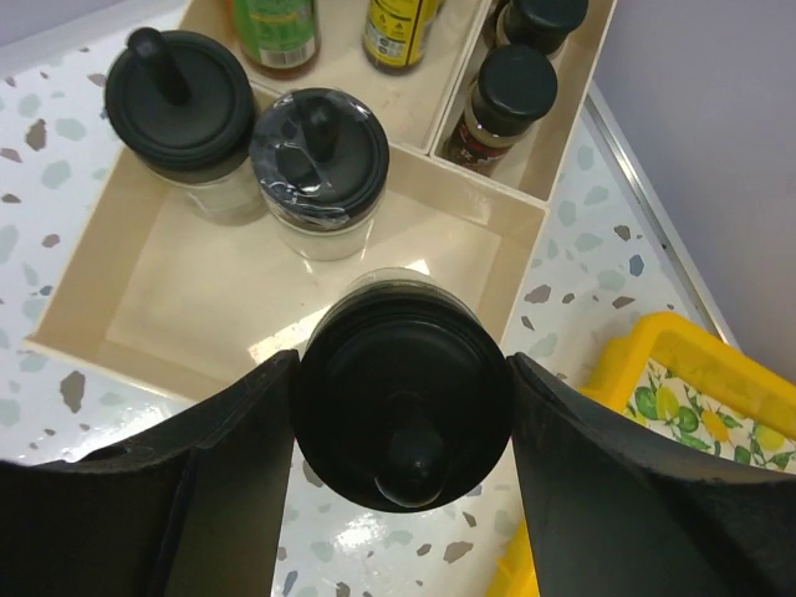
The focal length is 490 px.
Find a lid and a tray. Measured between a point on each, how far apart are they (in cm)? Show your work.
Lid: at (178, 92), depth: about 19.9 cm
Tray: at (411, 102), depth: about 34.1 cm
Offset in the image plane: about 11.1 cm
Depth offset = 34.1 - 19.9 = 14.2 cm
Straight-line distance = sqrt(offset in the image plane^2 + depth offset^2) = sqrt(11.1^2 + 14.2^2) = 18.0 cm
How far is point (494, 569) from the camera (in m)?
0.328
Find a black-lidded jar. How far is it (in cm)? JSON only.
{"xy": [515, 87], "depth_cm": 24.0}
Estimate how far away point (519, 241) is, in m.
0.303
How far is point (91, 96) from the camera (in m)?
0.316
